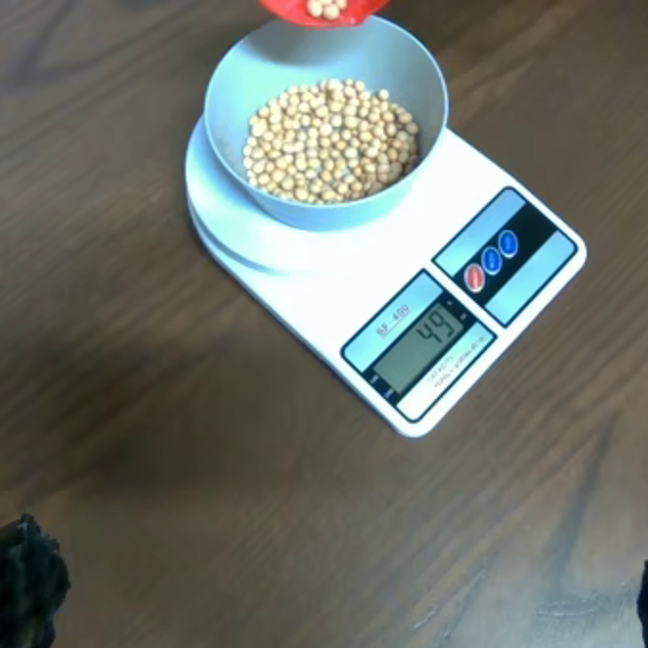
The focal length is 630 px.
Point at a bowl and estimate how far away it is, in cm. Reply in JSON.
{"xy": [284, 56], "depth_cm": 33.7}
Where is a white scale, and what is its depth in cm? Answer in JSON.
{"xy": [409, 296], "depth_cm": 33.9}
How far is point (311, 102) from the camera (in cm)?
34.6
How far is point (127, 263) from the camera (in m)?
0.374
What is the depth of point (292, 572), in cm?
31.4
